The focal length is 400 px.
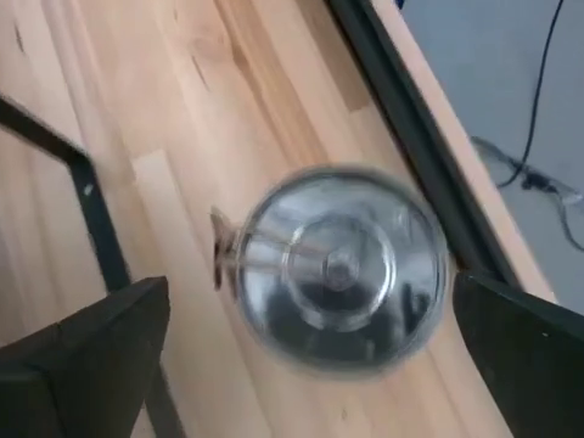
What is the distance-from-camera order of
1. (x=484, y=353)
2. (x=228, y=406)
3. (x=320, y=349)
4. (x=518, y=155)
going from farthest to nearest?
(x=518, y=155), (x=228, y=406), (x=320, y=349), (x=484, y=353)

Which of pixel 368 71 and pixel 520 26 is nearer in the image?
pixel 368 71

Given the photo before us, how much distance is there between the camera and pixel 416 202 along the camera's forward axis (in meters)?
0.151

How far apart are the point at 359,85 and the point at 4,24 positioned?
252mm

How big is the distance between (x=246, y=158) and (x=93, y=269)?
11.6 centimetres

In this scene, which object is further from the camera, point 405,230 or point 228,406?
point 228,406

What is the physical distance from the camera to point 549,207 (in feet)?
3.542

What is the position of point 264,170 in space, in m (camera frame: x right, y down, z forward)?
(-0.017, -0.029, 0.241)

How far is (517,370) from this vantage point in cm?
8.4

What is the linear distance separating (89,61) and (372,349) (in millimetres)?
255

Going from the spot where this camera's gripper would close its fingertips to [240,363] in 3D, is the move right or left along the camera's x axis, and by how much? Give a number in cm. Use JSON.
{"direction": "left", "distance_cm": 3.6}

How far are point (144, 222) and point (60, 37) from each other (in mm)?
147

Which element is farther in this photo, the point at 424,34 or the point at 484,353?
the point at 424,34

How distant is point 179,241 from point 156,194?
34mm

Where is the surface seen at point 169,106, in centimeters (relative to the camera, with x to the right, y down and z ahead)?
(-7.9, -7.3, 25.2)

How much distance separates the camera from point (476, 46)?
3.878 feet

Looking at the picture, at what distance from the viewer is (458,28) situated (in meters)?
1.196

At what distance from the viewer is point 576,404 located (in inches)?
2.79

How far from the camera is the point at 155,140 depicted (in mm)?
248

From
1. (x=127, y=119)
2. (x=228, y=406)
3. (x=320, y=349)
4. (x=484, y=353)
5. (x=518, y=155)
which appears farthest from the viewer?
(x=518, y=155)

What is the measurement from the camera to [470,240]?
0.709 feet

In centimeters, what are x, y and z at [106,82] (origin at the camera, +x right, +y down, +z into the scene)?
(-12.4, -9.1, 25.7)

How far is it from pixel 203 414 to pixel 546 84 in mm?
1309

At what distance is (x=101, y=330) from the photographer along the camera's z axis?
0.068m

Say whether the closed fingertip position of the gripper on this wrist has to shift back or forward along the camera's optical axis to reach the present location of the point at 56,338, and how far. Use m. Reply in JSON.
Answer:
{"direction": "back", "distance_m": 0.046}

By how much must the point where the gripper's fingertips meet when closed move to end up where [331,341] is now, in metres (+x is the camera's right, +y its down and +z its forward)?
(0.008, 0.026, 0.037)

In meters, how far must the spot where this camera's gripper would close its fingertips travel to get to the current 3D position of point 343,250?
0.047
